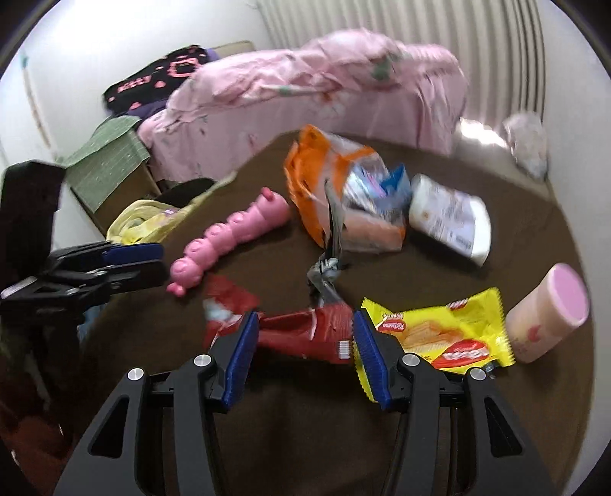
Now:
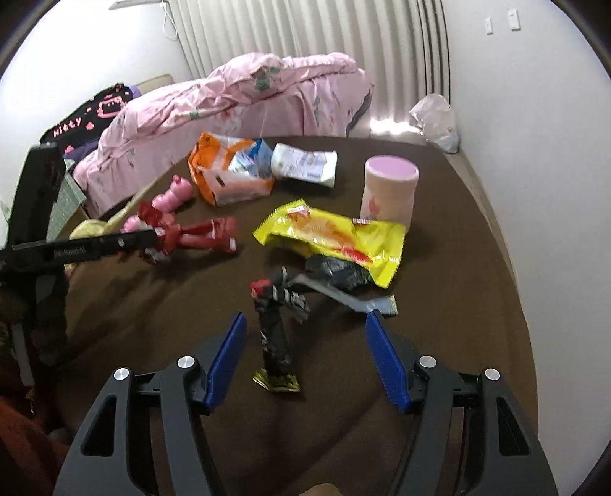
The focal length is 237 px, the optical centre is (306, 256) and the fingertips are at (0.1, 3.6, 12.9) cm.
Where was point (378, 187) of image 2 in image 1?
[550, 320]
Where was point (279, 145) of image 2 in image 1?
[423, 179]
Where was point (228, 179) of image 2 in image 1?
[348, 218]
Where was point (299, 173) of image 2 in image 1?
[447, 234]
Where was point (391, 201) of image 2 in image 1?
[556, 339]
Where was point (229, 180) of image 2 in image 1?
[349, 219]
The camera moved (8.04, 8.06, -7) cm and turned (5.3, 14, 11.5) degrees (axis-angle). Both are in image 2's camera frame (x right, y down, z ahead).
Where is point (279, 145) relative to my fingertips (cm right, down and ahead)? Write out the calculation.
Match in image 1: (423, 179)
Lens distortion: too large to triangulate
Estimated depth ≈ 29.3 cm
Right of the camera ≈ -3.6 cm
Down from the camera ≈ -14.9 cm
Offset = (right, down, depth) − fingertips = (-3.6, -14.9, 29.3) − (0.1, 3.6, 12.9) = (-3.7, -18.5, 16.4) cm
Would closing now pinch that exact spot? no
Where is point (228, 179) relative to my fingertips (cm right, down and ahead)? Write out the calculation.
Match in image 1: (348, 218)
Lens distortion: too large to triangulate
Estimated depth ≈ 26.5 cm
Right of the camera ≈ -9.4 cm
Down from the camera ≈ -9.2 cm
Offset = (right, down, depth) − fingertips = (-9.4, -9.2, 26.5) − (0.1, 3.6, 12.9) = (-9.5, -12.8, 13.6) cm
Would closing now pinch that exact spot? no
